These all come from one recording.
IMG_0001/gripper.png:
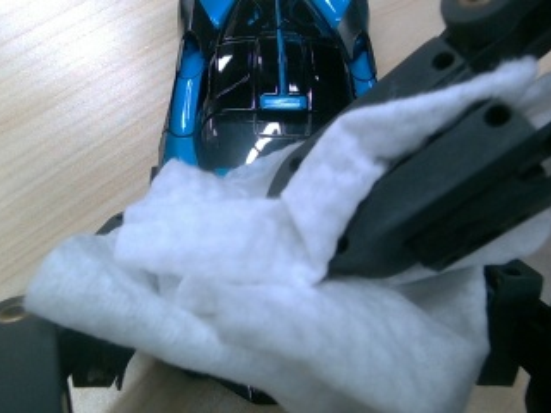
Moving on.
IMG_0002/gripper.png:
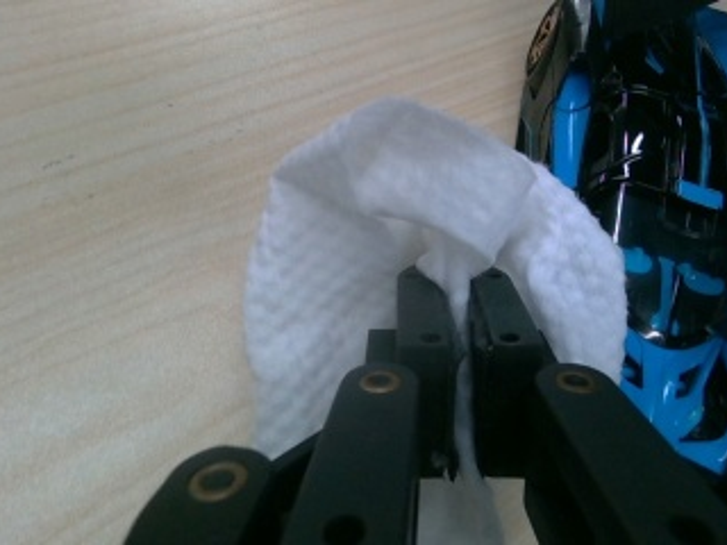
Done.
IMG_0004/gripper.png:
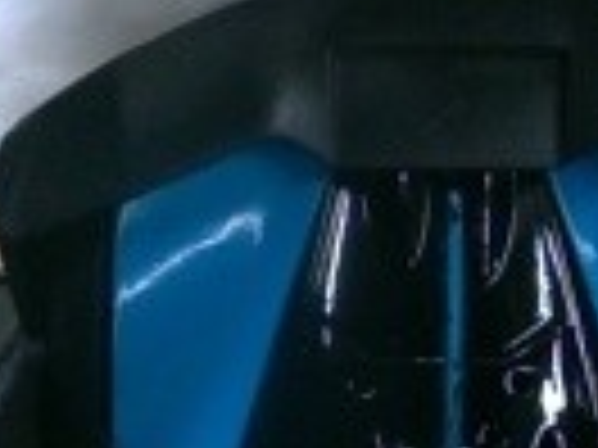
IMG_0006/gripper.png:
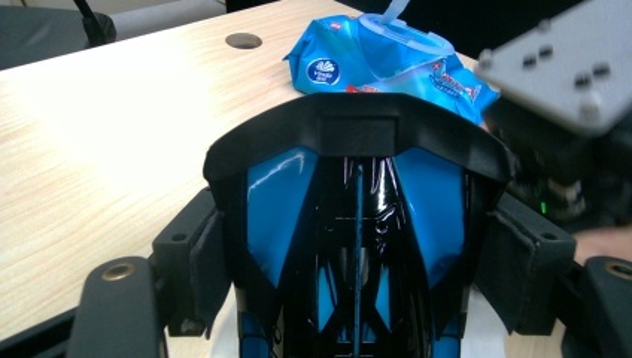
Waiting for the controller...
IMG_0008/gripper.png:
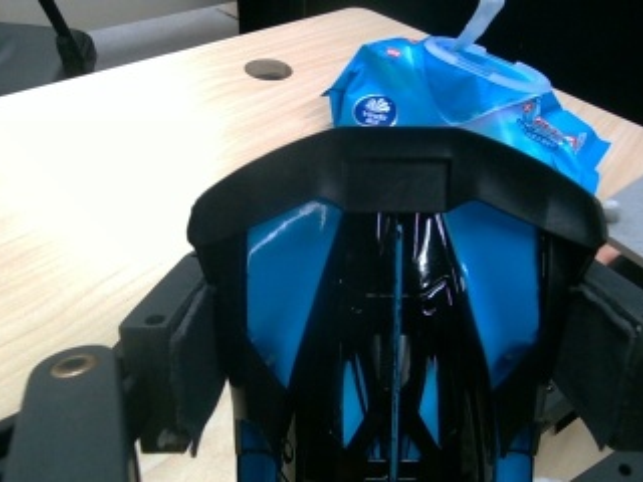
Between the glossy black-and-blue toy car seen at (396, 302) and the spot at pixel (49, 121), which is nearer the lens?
glossy black-and-blue toy car seen at (396, 302)

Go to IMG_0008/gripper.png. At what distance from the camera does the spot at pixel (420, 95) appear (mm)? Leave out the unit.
330

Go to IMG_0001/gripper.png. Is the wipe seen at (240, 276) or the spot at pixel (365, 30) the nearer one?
wipe seen at (240, 276)

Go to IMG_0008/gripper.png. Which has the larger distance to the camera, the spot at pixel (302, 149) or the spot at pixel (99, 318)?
spot at pixel (99, 318)

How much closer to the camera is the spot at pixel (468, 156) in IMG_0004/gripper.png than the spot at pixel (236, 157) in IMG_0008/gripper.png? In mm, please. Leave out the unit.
271

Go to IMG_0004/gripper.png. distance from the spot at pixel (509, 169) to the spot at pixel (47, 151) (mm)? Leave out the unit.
35

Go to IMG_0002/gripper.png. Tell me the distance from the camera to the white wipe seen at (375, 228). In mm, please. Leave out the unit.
93

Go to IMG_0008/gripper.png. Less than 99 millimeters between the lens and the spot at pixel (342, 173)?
yes

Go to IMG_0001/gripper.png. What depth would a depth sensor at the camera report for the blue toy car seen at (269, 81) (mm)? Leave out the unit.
97

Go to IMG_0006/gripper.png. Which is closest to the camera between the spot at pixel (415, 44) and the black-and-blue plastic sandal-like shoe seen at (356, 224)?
black-and-blue plastic sandal-like shoe seen at (356, 224)

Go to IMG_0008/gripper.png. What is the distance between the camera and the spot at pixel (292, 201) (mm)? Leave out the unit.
73

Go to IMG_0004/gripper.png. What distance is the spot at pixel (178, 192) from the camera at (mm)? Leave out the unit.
75

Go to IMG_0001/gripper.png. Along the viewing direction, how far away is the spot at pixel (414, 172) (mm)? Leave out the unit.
54

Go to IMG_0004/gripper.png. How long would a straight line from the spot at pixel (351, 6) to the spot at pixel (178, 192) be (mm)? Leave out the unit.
19

